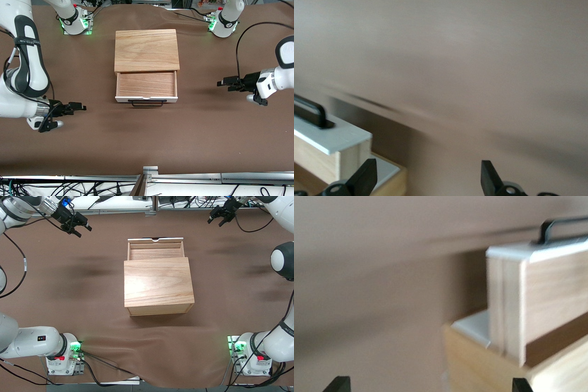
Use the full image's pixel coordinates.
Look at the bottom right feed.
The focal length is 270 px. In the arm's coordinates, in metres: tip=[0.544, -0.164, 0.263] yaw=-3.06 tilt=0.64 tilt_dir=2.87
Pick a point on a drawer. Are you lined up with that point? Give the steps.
Drawer: at (561, 283)
Spot straight below the gripper: (331, 281)
Gap right in the image ~ 0.397 m
Gap up in the image ~ -0.061 m
Image right, in the arm's axes = (cos(yaw), sin(yaw)) = (cos(-3.06), sin(-3.06)) = (-0.997, -0.082)
Image up, in the arm's axes = (-sin(yaw), cos(yaw)) = (0.082, -0.997)
Move = gap right * image right + gap up * image up = 0.397 * (-0.997, -0.082) + (-0.061) * (0.082, -0.997) = (-0.401, 0.028) m
New position = tip + move = (0.544, -0.164) + (-0.401, 0.028) = (0.143, -0.136) m
Distance to move = sqrt((-0.401)**2 + 0.028**2) = 0.402 m
Lined up (within 0.02 m)? 0.402 >= 0.02, so no
